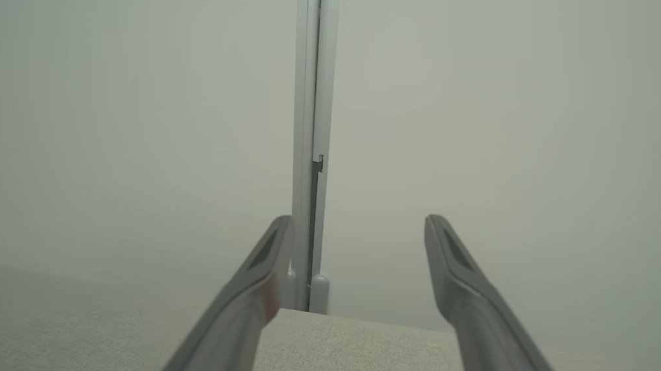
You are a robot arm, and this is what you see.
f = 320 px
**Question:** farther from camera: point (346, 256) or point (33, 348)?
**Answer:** point (346, 256)

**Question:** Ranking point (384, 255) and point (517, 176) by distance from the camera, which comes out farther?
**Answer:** point (384, 255)

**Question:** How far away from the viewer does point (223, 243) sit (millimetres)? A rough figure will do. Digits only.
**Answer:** 711

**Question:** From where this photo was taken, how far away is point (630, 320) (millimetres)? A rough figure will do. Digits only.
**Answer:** 577

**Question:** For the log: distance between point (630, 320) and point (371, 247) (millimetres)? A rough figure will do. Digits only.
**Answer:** 534

